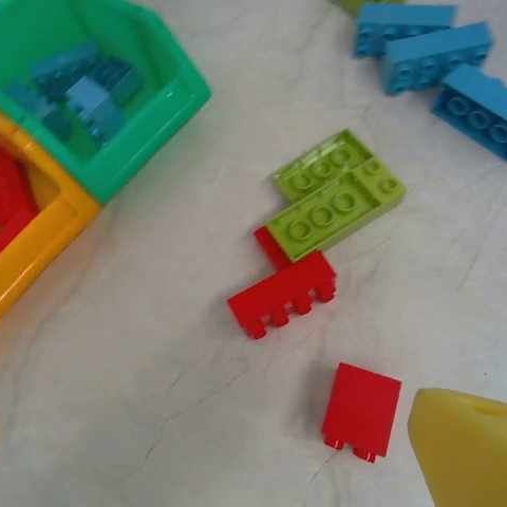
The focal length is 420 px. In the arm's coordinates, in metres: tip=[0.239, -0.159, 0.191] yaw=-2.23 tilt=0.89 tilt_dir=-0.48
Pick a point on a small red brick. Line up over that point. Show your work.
Small red brick: pixel (361, 410)
Going straight down, the gripper lands at: (265, 427)
Gap right in the picture ≈ 0.052 m
Gap up in the picture ≈ 0.006 m
Picture right, in the arm's axes = (cos(yaw), sin(yaw)) = (cos(-2.23), sin(-2.23)) = (-0.612, -0.790)
Picture up, in the arm's axes = (-sin(yaw), cos(yaw)) = (0.790, -0.612)
Move = gap right · picture right + gap up · picture up = 0.052 · (-0.612, -0.790) + 0.006 · (0.790, -0.612) = (-0.027, -0.045) m
Goal = tip + move = (0.239, -0.159) + (-0.027, -0.045) = (0.212, -0.204) m
Distance to move = √((-0.027)² + (-0.045)²) = 0.052 m
Lined up before moving (within 0.02 m)? 0.052 ≥ 0.02, so no
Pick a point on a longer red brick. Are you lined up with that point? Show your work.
Longer red brick: pixel (284, 298)
Going straight down, the gripper lands at: (265, 427)
Gap right in the picture ≈ 0.019 m
Gap up in the picture ≈ 0.069 m
Picture right, in the arm's axes = (cos(yaw), sin(yaw)) = (cos(-2.23), sin(-2.23)) = (-0.612, -0.790)
Picture up, in the arm's axes = (-sin(yaw), cos(yaw)) = (0.790, -0.612)
Move = gap right · picture right + gap up · picture up = 0.019 · (-0.612, -0.790) + 0.069 · (0.790, -0.612) = (0.043, -0.057) m
Goal = tip + move = (0.239, -0.159) + (0.043, -0.057) = (0.282, -0.216) m
Distance to move = √(0.043² + (-0.057)²) = 0.071 m
Lined up (within 0.02 m)? 0.071 ≥ 0.02, so no
